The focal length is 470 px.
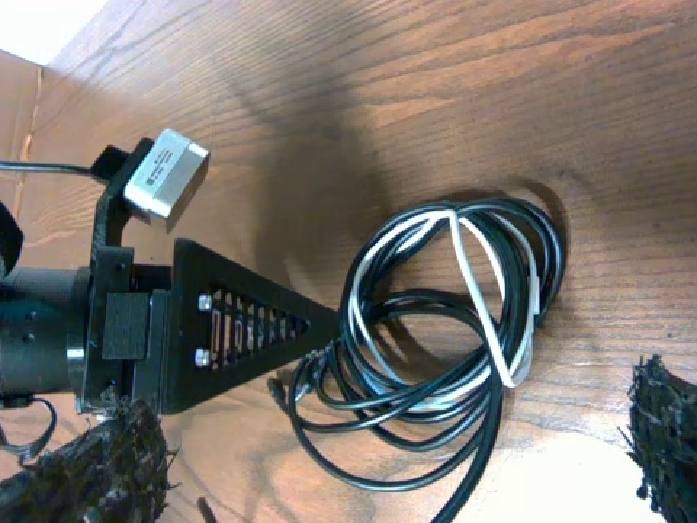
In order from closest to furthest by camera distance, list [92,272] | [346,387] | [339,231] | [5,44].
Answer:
[92,272]
[346,387]
[339,231]
[5,44]

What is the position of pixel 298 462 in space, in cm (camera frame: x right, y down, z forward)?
(-3.1, 12.6, 29.7)

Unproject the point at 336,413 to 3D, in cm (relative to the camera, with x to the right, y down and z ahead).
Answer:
(-0.7, 9.0, 28.1)

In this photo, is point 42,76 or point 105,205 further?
point 42,76

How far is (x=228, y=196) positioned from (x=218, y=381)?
0.785 ft

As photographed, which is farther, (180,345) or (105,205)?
(105,205)

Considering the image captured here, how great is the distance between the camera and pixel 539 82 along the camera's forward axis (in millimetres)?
222

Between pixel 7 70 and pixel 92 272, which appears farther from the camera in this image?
pixel 7 70

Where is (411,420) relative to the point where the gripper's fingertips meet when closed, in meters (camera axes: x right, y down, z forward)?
(0.026, 0.046, 0.141)

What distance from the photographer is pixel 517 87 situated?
9.05 inches

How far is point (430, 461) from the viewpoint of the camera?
23.4cm

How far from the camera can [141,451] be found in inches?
3.67

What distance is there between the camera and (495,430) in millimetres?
201

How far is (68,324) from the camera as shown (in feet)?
0.64

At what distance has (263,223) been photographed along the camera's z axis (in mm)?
359

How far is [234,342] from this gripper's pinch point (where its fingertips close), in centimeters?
11.2

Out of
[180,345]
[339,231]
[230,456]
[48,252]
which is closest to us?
[180,345]

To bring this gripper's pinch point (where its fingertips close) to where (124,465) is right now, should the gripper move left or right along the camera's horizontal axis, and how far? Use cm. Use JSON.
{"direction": "left", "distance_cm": 4.7}

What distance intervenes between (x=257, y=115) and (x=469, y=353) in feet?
0.86

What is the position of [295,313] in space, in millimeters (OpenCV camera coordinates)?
(-23, 22, 207)

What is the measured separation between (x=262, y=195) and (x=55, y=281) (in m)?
0.18

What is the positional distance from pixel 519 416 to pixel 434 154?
14.2 cm

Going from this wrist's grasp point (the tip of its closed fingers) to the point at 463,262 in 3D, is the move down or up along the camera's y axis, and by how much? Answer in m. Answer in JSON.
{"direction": "up", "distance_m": 0.034}

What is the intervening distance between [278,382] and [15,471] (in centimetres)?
56.3

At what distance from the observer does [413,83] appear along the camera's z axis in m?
0.28

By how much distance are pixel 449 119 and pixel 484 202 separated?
2.66 inches

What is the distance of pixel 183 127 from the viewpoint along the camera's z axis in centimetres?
47.2
